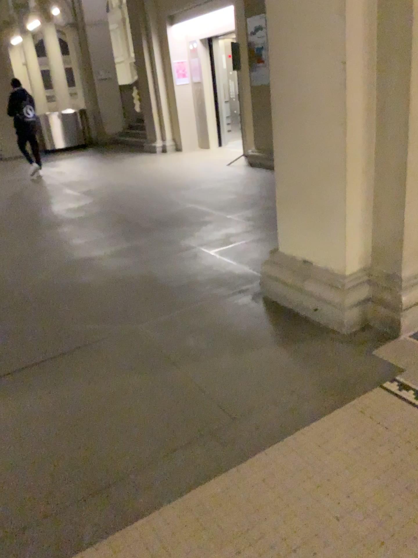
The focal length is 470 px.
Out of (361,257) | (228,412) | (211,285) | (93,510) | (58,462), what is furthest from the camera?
(211,285)

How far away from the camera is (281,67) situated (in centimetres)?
241

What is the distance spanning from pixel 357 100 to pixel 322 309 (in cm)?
106

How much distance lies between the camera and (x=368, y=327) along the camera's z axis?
246 centimetres

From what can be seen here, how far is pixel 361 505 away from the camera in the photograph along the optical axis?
4.78 ft

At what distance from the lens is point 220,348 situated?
2455 mm

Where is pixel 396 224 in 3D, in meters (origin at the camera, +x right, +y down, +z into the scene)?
(0.93, -0.24, 2.32)

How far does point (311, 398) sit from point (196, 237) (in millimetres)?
2483

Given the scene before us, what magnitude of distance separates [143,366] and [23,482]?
0.80 meters

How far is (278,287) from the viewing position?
2.80m

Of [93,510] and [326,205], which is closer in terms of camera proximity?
[93,510]

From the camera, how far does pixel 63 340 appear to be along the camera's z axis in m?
2.72

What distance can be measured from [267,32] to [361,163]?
873 mm

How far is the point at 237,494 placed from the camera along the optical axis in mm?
1553

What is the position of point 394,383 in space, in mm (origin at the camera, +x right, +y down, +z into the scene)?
(792, 471, 1990)

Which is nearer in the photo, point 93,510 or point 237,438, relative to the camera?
point 93,510

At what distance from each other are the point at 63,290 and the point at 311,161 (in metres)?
2.02

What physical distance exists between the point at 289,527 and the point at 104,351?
1.45 m

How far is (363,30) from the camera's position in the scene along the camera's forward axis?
2.05m

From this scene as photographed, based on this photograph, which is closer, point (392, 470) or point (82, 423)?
point (392, 470)

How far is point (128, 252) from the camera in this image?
160 inches

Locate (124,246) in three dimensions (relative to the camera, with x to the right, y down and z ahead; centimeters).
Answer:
(-76, -24, 425)

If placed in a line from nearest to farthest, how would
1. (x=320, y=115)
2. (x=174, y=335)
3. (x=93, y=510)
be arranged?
(x=93, y=510) < (x=320, y=115) < (x=174, y=335)
